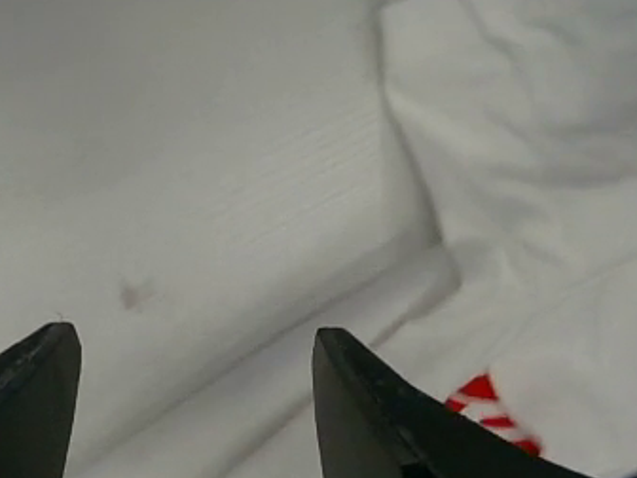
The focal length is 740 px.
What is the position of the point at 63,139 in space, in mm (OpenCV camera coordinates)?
(-102, -40, 286)

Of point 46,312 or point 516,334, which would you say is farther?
point 516,334

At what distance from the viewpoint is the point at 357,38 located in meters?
0.336

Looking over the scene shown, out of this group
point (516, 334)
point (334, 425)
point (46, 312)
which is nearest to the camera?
point (334, 425)

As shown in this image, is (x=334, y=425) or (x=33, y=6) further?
(x=33, y=6)

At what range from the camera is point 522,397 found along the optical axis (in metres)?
0.351

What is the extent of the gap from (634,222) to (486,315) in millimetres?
94

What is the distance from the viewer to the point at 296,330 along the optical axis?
313mm

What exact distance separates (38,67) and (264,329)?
0.140 meters

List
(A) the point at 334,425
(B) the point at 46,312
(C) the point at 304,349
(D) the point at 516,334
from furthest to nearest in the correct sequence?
(D) the point at 516,334 > (C) the point at 304,349 > (B) the point at 46,312 > (A) the point at 334,425

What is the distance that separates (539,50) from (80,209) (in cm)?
22.8

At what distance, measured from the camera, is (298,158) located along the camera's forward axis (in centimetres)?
32.2

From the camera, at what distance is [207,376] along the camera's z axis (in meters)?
0.300

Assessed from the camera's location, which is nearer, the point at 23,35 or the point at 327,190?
the point at 23,35

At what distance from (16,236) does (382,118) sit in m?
0.165

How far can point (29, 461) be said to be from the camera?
11.0 cm

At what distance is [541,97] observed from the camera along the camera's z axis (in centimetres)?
36.7

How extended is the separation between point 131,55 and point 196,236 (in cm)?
7.8

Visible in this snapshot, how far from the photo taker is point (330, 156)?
0.327 meters

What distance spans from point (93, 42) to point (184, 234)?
86mm

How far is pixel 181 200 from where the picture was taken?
301 mm

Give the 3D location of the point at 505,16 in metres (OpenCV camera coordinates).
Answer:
(0.087, -0.105, 0.365)

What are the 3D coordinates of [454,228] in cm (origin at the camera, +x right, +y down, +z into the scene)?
(6.0, -0.5, 34.3)
